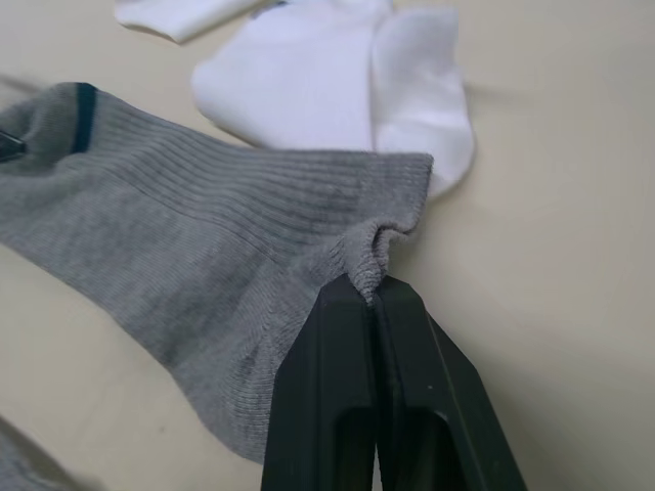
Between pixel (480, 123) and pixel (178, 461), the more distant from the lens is pixel (480, 123).
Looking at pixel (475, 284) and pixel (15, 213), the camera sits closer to pixel (475, 284).
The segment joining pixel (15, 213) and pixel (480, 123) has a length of 0.186 m.
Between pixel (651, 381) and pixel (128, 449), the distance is 0.137 m.
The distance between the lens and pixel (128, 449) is 0.109 m.
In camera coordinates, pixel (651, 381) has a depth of 0.097 m.
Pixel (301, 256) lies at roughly 0.117 m from the camera.
